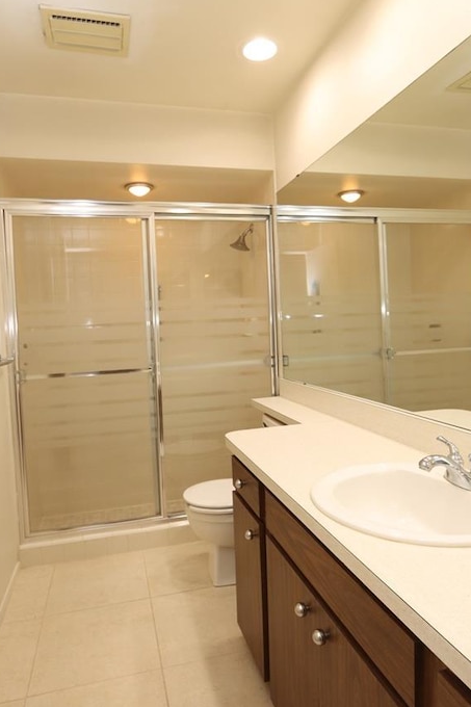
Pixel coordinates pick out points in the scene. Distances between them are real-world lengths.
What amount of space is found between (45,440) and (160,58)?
225cm

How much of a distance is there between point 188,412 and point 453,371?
192 cm

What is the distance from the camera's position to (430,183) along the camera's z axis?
1585mm

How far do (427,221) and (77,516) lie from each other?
2672 mm

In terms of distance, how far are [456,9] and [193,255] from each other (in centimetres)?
207

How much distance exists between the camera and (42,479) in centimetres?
293

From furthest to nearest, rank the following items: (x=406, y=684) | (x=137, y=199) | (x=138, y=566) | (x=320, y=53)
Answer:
(x=137, y=199) > (x=138, y=566) > (x=320, y=53) > (x=406, y=684)

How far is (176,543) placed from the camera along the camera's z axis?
9.51ft

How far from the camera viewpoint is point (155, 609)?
2.20 meters

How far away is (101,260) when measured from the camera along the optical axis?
2.95 meters

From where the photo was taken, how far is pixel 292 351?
2801 millimetres

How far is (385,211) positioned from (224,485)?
5.20 ft

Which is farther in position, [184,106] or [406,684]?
[184,106]

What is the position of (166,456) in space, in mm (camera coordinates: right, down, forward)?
(-458, 689, 3100)

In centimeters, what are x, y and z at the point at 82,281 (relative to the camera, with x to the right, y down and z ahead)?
(-97, -46, 293)

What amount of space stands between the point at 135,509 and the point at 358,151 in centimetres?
253

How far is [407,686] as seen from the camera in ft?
2.49

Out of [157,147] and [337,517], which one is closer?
[337,517]

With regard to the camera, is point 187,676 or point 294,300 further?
point 294,300

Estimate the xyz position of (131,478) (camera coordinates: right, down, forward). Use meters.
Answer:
(-0.69, 0.83, 3.09)

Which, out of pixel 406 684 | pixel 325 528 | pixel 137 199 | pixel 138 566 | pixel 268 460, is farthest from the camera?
pixel 137 199

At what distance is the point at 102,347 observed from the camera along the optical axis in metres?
2.97

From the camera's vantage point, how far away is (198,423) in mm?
3152
